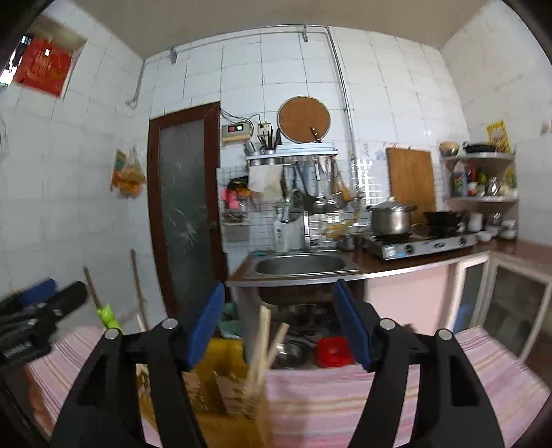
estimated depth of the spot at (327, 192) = 1.32 m
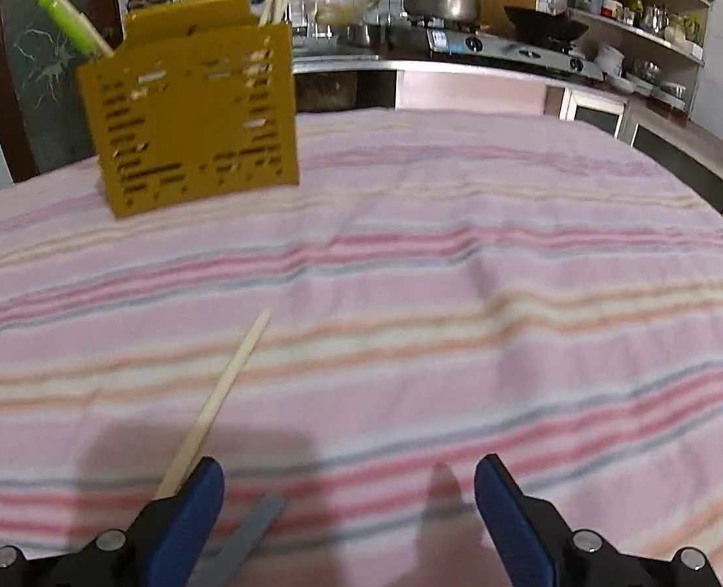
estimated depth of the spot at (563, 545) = 0.07 m
